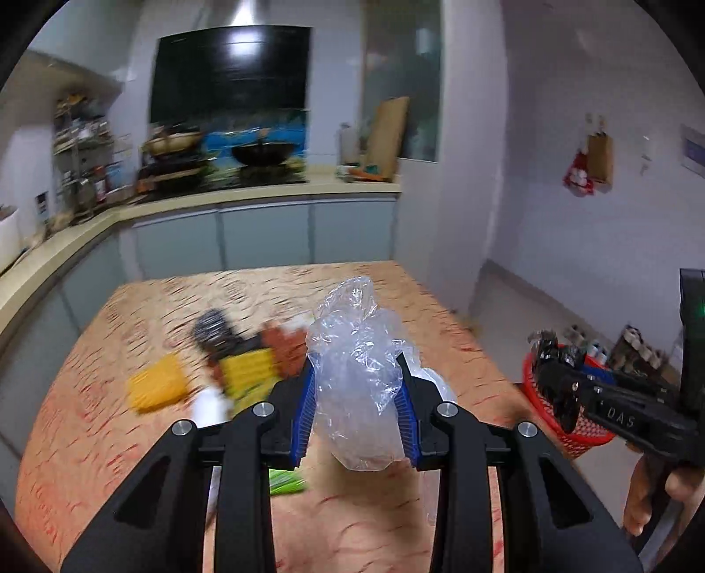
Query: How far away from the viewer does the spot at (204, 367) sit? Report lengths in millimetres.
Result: Maybe 293 mm.
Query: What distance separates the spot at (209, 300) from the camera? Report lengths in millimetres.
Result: Roughly 425 mm from the viewpoint.
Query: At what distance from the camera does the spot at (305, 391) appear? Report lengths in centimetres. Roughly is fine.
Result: It's roughly 9 cm from the lens.
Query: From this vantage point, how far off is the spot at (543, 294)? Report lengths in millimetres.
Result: Maybe 1803 mm.
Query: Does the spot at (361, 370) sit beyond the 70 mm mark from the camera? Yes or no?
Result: Yes
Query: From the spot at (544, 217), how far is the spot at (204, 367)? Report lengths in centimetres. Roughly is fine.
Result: 229 cm or so.
